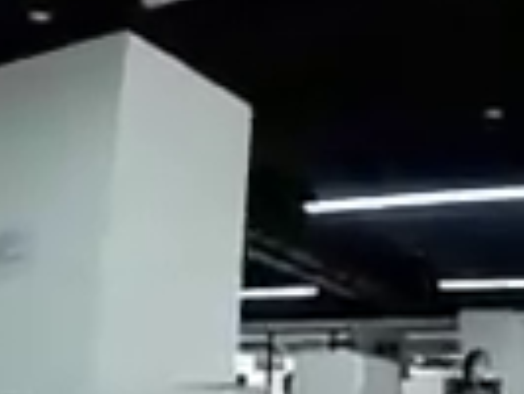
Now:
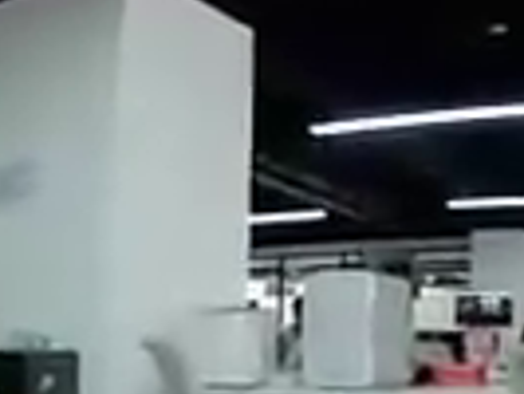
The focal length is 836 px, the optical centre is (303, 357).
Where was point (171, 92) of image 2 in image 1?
[167, 164]
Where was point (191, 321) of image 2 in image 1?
out of view
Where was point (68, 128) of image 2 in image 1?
[64, 196]
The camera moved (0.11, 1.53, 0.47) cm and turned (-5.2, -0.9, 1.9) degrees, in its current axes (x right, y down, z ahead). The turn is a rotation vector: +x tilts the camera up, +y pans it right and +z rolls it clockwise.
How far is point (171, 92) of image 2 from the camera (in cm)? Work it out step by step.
In image 1: (167, 164)
Lens distortion: too large to triangulate
Depth by eye ≈ 358.5 cm
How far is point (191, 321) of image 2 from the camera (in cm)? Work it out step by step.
In image 1: out of view, so can't triangulate
Depth by eye ≈ 303.5 cm
